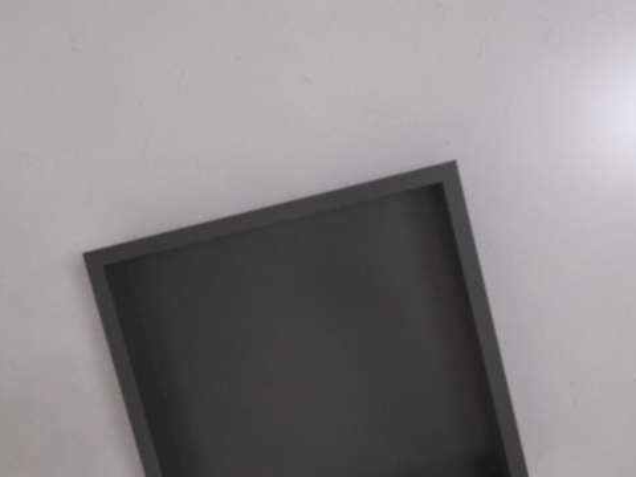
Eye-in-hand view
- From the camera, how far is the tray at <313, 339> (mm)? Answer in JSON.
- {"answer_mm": 244}
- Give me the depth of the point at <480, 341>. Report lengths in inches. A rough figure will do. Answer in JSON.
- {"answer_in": 9}
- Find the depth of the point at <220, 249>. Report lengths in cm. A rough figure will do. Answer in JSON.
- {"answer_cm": 24}
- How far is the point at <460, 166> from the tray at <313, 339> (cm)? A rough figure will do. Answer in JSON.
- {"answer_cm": 10}
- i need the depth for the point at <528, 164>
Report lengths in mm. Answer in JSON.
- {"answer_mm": 235}
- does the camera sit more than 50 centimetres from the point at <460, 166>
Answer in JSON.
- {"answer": false}
